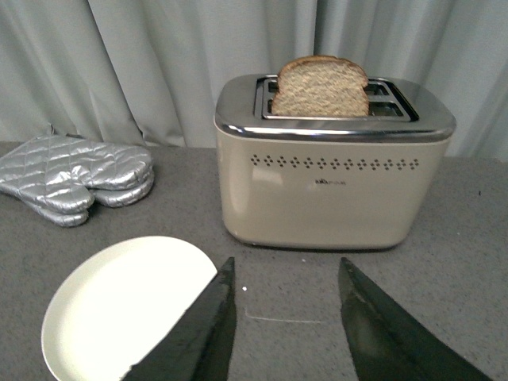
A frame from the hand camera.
- Estimate the gripper-frame move that brings the fingertips to the bread at (318, 85). Reply in plain English.
- Travel 5.8 centimetres to the right, 0.3 centimetres up and 26.8 centimetres forward.
- Are you pointing at the toaster at (307, 182) closely enough that the miss is under 5 centimetres? Yes or no?
- no
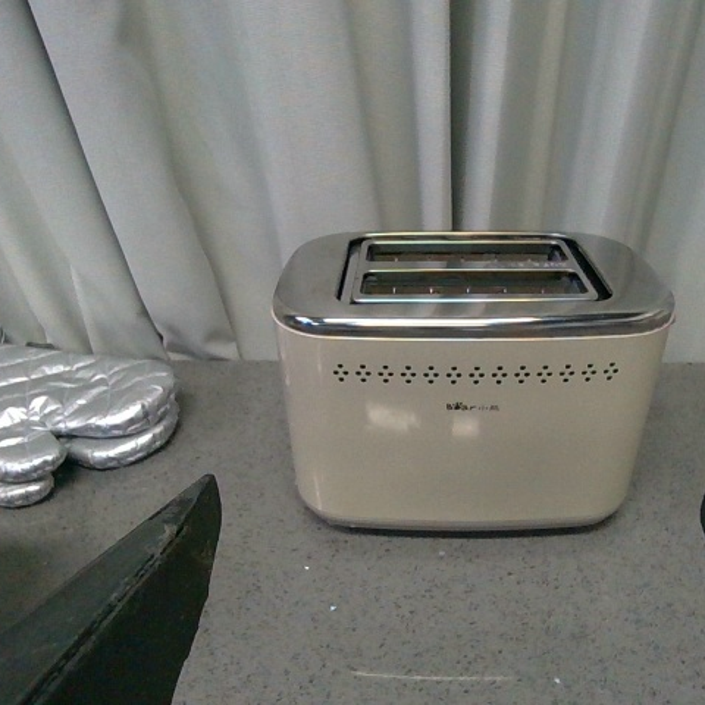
- Are you pointing at the toaster at (470, 373) closely enough that the miss is under 5 centimetres? Yes or no?
- no
